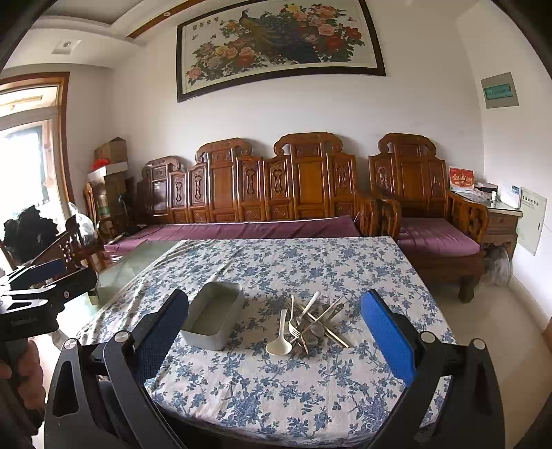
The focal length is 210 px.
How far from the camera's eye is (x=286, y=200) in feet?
5.26

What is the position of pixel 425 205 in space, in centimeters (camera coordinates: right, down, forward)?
(117.2, -21.7, 134.2)

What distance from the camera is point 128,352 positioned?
2.37 inches

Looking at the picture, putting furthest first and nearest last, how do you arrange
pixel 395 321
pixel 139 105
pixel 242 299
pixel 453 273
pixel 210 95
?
pixel 139 105 > pixel 210 95 > pixel 453 273 > pixel 242 299 > pixel 395 321

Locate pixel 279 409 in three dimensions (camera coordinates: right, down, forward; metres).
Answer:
(0.009, 0.314, 0.284)

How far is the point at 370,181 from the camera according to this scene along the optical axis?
1.45 metres

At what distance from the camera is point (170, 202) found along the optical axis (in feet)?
6.04

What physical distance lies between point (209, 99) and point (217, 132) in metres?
0.34

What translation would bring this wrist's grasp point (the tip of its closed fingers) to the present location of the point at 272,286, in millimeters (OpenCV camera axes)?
(-10, 131, 525)

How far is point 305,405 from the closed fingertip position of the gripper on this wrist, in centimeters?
31.7

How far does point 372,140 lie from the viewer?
1409 mm

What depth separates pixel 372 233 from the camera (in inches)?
39.22

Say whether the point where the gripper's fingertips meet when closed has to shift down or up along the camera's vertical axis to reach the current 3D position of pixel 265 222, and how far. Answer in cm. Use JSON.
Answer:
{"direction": "up", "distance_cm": 11.3}

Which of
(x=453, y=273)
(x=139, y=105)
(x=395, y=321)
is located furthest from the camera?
(x=139, y=105)

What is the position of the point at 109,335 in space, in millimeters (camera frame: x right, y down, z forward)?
(-494, 305, 435)

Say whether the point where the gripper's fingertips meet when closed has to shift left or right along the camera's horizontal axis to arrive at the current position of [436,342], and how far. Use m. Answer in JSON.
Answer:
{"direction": "right", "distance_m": 0.066}

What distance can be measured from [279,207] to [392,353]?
1.57 m

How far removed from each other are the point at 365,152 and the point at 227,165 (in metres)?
1.11

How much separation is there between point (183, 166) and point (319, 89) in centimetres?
137.1

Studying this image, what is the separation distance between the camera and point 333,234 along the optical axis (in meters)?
1.25

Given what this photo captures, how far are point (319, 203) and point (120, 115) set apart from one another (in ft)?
8.00

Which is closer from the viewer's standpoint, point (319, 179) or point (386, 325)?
point (386, 325)

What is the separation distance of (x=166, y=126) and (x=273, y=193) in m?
1.28

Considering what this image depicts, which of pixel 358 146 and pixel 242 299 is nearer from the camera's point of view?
pixel 242 299

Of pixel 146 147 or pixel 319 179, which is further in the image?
pixel 146 147

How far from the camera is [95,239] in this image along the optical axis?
1.47 meters

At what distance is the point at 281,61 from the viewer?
1.29 metres
